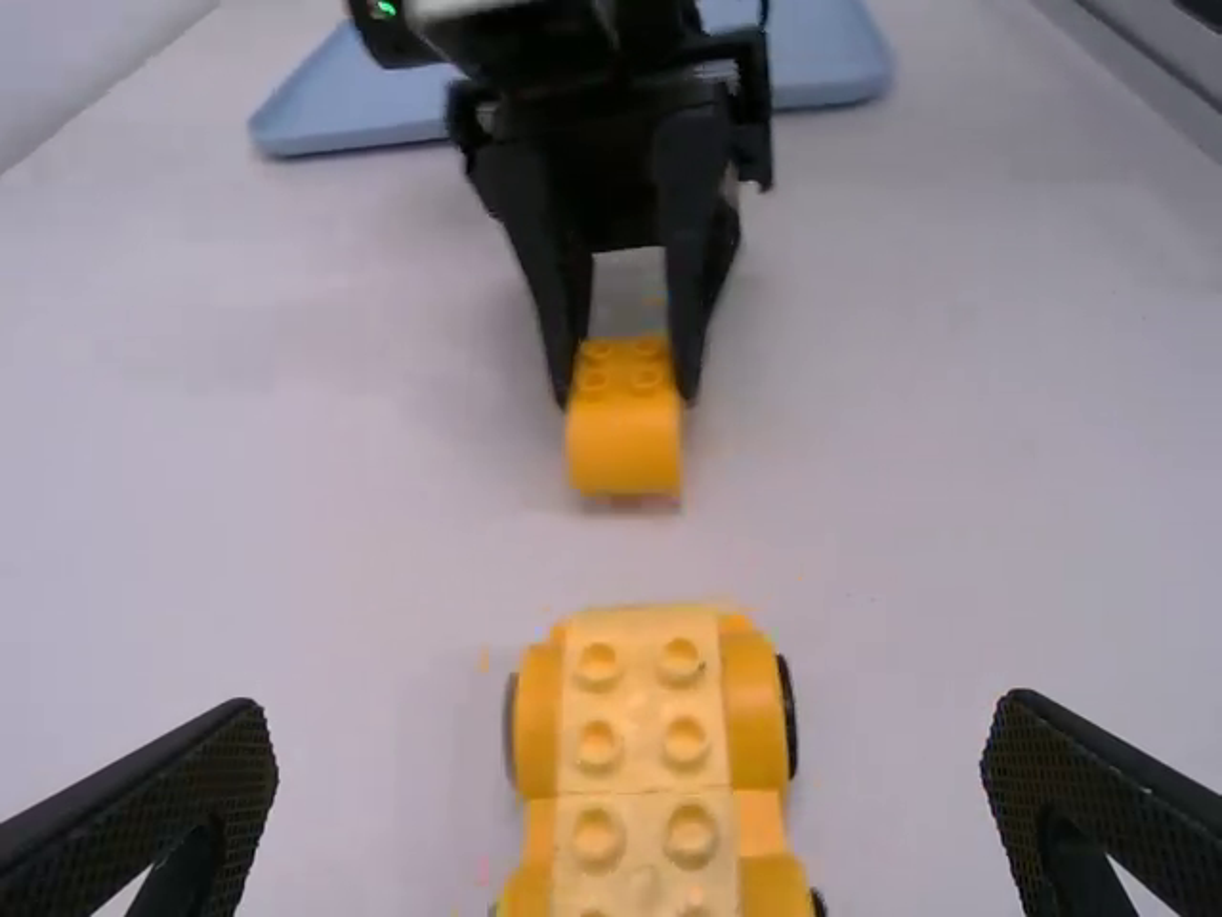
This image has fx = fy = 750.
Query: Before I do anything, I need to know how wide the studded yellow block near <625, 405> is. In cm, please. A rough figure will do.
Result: About 3 cm
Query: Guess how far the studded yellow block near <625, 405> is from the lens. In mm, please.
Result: About 215 mm
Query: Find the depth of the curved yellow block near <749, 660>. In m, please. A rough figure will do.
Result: About 0.15 m
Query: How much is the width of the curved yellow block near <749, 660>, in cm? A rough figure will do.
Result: About 1 cm
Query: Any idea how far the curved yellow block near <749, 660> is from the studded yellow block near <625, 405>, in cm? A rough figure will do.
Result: About 9 cm
